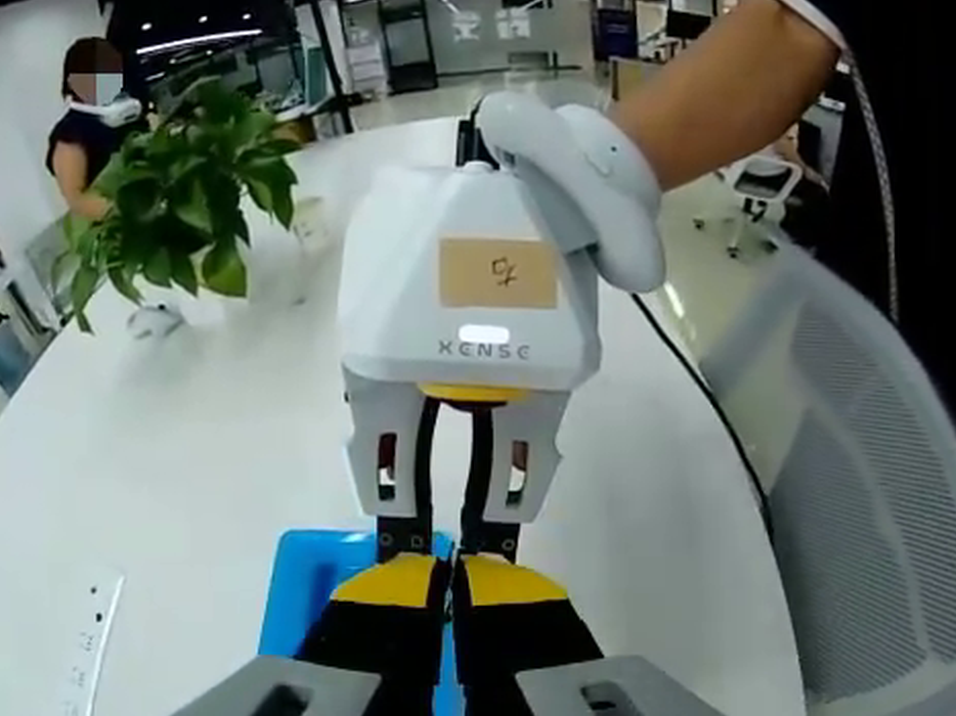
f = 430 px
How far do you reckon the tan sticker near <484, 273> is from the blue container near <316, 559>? Around 282mm, point to point.
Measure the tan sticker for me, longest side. Roughly 24mm at its longest.
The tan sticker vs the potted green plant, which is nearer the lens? It's the tan sticker.
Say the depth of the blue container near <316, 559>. Its depth is about 291mm.
